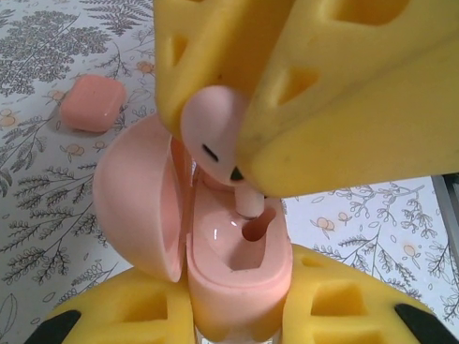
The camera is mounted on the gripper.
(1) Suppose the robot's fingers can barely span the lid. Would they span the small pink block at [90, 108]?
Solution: No.
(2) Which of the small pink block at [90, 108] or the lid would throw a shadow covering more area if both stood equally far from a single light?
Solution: The small pink block.
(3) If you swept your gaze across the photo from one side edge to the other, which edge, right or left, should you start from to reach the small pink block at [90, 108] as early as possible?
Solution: Left.
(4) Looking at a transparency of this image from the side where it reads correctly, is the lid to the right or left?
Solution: Left.
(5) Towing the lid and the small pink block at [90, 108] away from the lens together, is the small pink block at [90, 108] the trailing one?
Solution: No.
